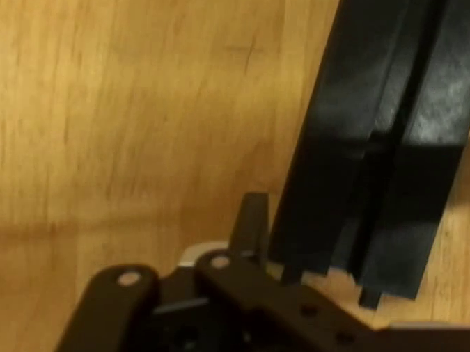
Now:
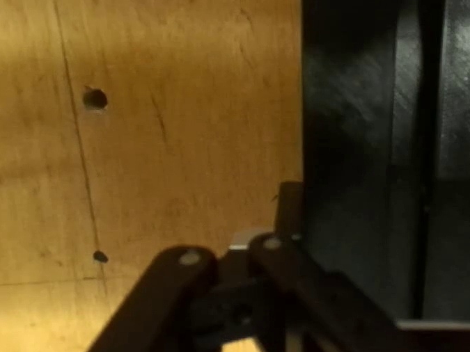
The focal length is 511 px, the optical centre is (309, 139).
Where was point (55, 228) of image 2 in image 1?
out of view
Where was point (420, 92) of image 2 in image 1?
moved
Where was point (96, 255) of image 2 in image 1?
out of view
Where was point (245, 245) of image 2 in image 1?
on the gripper
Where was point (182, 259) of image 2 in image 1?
on the gripper
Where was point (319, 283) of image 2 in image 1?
on the gripper
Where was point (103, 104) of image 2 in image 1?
out of view
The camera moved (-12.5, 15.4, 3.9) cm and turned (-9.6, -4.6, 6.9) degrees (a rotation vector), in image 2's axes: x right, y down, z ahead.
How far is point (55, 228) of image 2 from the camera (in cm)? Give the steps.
Match in image 1: out of view, so can't triangulate
Depth ≈ 22.2 cm
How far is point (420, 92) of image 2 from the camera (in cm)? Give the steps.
Match in image 1: it moved, so can't triangulate
Depth ≈ 14.6 cm
